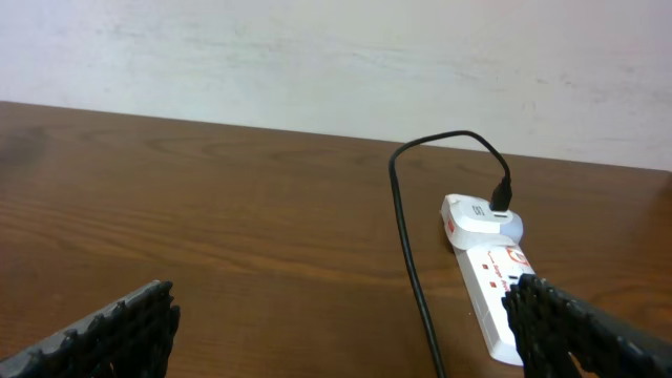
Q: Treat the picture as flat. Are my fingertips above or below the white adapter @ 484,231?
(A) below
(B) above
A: (A)
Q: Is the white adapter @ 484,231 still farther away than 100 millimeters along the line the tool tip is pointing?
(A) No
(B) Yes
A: (B)
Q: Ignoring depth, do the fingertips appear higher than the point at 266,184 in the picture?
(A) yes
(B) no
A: (B)
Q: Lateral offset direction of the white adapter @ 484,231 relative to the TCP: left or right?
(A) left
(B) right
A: (B)
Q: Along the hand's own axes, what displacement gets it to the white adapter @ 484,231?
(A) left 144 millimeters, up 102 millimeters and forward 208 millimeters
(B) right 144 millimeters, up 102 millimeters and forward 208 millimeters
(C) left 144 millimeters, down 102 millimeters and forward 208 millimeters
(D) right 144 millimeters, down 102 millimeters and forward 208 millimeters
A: (D)
